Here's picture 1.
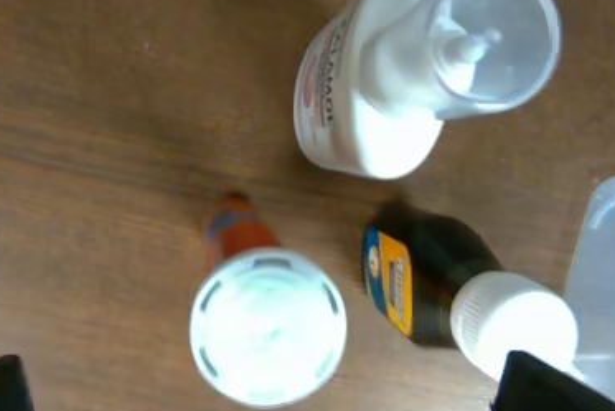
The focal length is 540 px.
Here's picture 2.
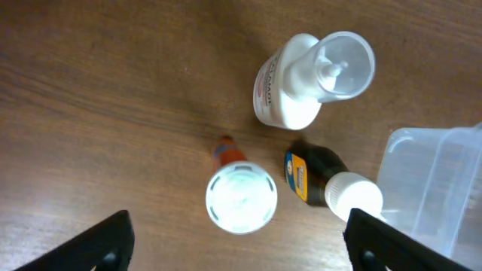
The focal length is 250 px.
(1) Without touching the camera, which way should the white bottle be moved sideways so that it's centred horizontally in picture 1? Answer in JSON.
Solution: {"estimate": "left"}
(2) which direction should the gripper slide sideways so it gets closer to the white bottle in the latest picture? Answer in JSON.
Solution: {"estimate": "right"}
